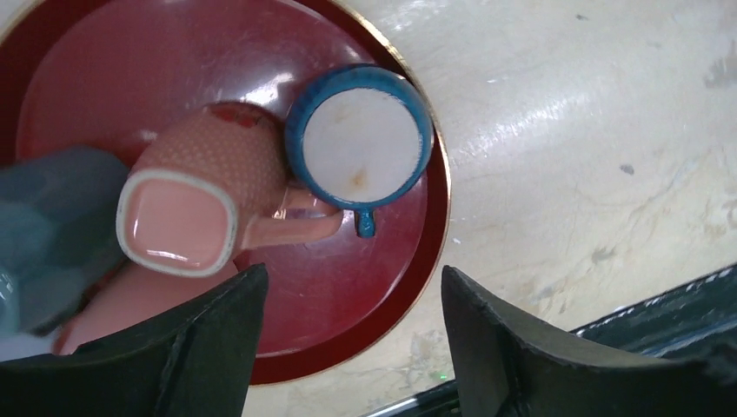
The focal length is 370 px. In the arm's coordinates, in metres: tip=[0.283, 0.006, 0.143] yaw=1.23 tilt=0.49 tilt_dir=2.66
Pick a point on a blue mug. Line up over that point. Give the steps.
Blue mug: pixel (358, 140)
Going straight down, the gripper lands at: (350, 211)
Offset right in the image: about 0.005 m
Offset up in the image: about 0.041 m
Image right, in the arm's axes = (cos(yaw), sin(yaw)) = (cos(1.23), sin(1.23)) = (0.334, 0.942)
Image up, in the arm's axes = (-sin(yaw), cos(yaw)) = (-0.942, 0.334)
Move = offset right * image right + offset up * image up = 0.005 * (0.334, 0.942) + 0.041 * (-0.942, 0.334) = (-0.037, 0.018) m
Goal = tip + move = (0.283, 0.006) + (-0.037, 0.018) = (0.246, 0.024) m
Distance to move = sqrt((-0.037)^2 + 0.018^2) = 0.041 m
Lined up to begin with (within 0.02 m)? 0.041 >= 0.02, so no
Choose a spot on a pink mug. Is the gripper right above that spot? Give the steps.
Pink mug: pixel (200, 200)
Going straight down, the gripper lands at: (350, 211)
Offset right in the image: about -0.064 m
Offset up in the image: about 0.023 m
Image right, in the arm's axes = (cos(yaw), sin(yaw)) = (cos(1.23), sin(1.23)) = (0.334, 0.942)
Image up, in the arm's axes = (-sin(yaw), cos(yaw)) = (-0.942, 0.334)
Move = offset right * image right + offset up * image up = -0.064 * (0.334, 0.942) + 0.023 * (-0.942, 0.334) = (-0.043, -0.053) m
Goal = tip + move = (0.283, 0.006) + (-0.043, -0.053) = (0.240, -0.047) m
Distance to move = sqrt((-0.043)^2 + (-0.053)^2) = 0.068 m
Lined up (within 0.02 m)? 0.068 >= 0.02, so no
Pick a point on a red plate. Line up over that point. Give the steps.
Red plate: pixel (79, 87)
Going straight down, the gripper lands at: (350, 211)
Offset right in the image: about -0.166 m
Offset up in the image: about 0.065 m
Image right, in the arm's axes = (cos(yaw), sin(yaw)) = (cos(1.23), sin(1.23)) = (0.334, 0.942)
Image up, in the arm's axes = (-sin(yaw), cos(yaw)) = (-0.942, 0.334)
Move = offset right * image right + offset up * image up = -0.166 * (0.334, 0.942) + 0.065 * (-0.942, 0.334) = (-0.117, -0.135) m
Goal = tip + move = (0.283, 0.006) + (-0.117, -0.135) = (0.166, -0.129) m
Distance to move = sqrt((-0.117)^2 + (-0.135)^2) = 0.179 m
Lined up to begin with (within 0.02 m)? 0.179 >= 0.02, so no
